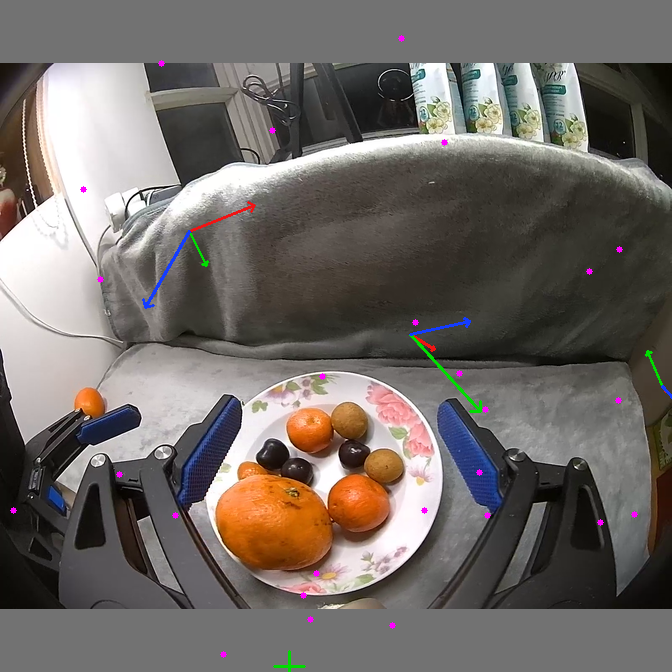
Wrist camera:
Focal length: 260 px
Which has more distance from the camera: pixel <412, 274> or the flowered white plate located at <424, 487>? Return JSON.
{"value": "pixel <412, 274>"}
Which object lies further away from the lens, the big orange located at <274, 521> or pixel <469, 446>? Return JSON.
{"value": "big orange located at <274, 521>"}
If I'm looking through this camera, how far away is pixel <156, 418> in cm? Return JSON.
{"value_cm": 26.4}
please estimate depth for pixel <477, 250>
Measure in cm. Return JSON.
{"value_cm": 15.6}
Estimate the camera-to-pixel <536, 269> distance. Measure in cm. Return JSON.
{"value_cm": 14.6}
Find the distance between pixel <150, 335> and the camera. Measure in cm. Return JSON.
{"value_cm": 39.1}
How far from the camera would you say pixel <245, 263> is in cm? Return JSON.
{"value_cm": 21.2}
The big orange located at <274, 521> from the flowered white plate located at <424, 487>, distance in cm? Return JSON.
{"value_cm": 9.3}
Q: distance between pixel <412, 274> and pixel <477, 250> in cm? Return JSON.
{"value_cm": 5.4}
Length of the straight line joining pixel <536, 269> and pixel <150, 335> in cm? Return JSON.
{"value_cm": 55.5}
